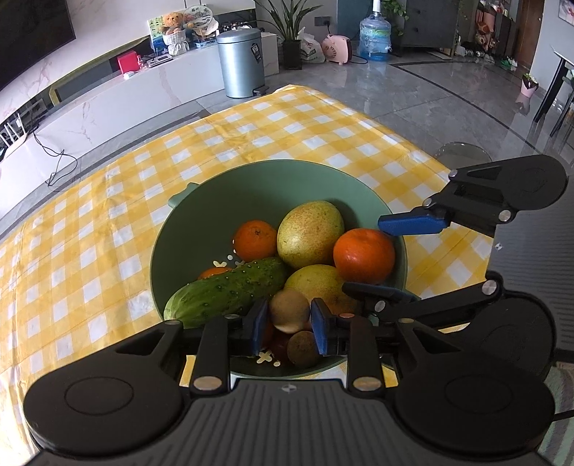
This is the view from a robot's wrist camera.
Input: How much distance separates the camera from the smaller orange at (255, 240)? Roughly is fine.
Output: 10 in
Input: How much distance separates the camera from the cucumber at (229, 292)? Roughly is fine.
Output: 6 in
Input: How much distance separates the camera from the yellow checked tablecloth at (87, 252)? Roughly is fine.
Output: 12 in
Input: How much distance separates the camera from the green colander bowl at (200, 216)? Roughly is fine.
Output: 10 in
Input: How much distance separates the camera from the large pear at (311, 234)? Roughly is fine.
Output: 9 in
